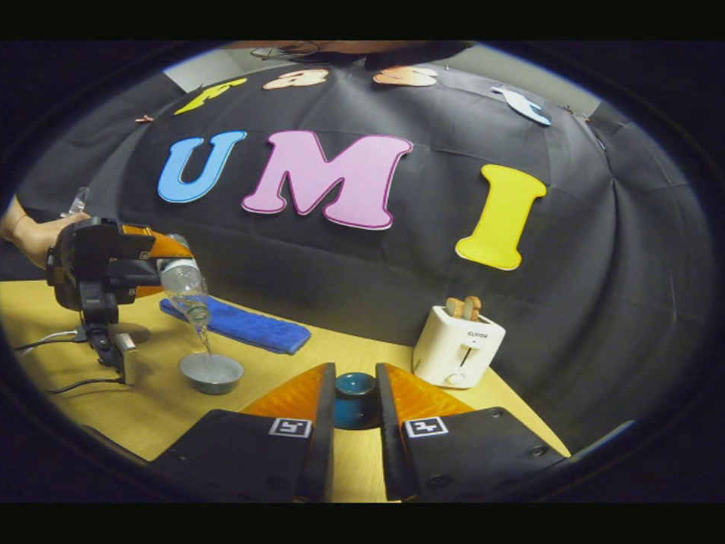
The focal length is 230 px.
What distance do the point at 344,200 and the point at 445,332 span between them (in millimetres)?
373

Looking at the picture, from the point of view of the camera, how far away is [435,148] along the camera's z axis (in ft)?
1.481

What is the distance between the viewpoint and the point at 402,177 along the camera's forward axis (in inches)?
18.73

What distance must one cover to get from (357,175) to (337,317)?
39.1cm

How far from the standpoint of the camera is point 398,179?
0.477 meters

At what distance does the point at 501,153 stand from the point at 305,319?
73.8 cm

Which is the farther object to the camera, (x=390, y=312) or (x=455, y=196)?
(x=390, y=312)

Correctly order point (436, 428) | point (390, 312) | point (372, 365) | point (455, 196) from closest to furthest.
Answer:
1. point (436, 428)
2. point (372, 365)
3. point (455, 196)
4. point (390, 312)

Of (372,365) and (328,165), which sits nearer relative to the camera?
(372,365)

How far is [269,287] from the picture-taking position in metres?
0.556

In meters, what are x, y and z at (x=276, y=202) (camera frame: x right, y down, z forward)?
(-0.207, -0.197, 0.509)

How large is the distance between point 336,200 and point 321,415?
49.4cm

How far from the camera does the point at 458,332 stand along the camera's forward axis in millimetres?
325

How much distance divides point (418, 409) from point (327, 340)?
1.457 ft

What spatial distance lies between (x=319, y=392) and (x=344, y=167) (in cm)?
52.0

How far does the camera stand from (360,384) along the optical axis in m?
0.120

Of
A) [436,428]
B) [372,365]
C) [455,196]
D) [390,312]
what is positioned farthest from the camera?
[390,312]

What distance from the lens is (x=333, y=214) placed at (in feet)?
1.654

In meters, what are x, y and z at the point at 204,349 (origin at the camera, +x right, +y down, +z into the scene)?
(-0.269, 0.143, 0.293)

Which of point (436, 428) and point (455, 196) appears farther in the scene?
point (455, 196)

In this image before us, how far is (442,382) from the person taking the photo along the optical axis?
33.5 centimetres

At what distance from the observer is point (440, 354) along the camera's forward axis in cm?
33.5

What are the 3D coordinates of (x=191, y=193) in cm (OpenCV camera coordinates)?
(-52.6, -30.0, 50.6)
